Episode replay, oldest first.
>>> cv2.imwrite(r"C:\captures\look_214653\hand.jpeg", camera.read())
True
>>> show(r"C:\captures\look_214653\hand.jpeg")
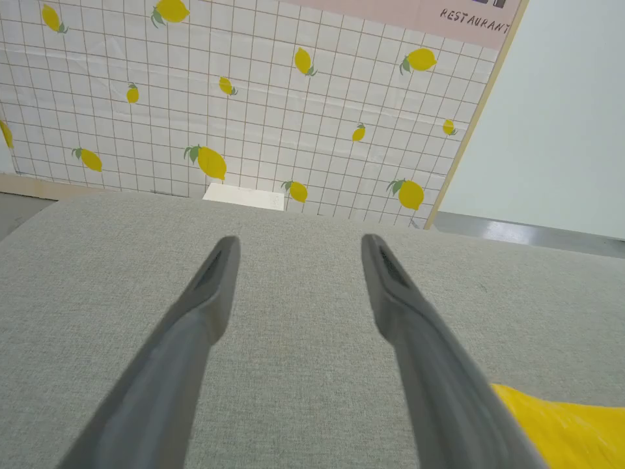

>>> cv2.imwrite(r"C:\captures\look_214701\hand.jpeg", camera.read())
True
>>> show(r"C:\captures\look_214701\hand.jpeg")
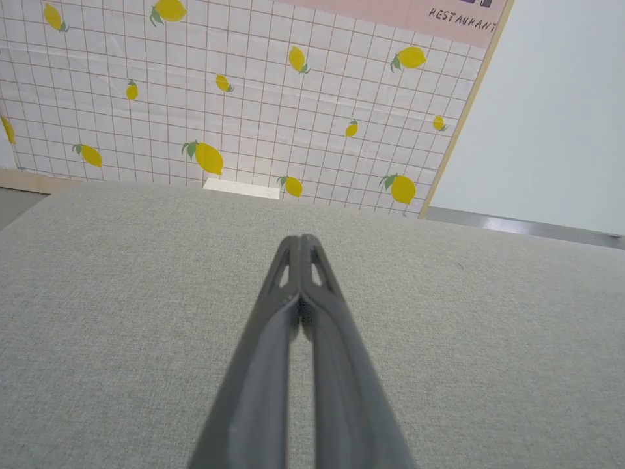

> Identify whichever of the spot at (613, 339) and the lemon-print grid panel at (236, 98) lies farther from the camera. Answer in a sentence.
The lemon-print grid panel at (236, 98) sits farther back.
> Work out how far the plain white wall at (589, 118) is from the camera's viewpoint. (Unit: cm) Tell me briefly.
Roughly 111.9 cm.
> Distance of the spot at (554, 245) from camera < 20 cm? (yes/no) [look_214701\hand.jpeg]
No
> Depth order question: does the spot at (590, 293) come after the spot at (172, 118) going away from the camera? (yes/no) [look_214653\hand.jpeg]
No
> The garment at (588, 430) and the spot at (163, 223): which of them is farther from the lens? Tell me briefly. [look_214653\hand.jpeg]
The spot at (163, 223), I'd say.
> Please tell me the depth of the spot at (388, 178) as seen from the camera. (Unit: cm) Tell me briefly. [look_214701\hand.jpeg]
About 99.0 cm.
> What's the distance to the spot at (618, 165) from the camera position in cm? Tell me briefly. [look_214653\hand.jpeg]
119.0 cm from the camera.
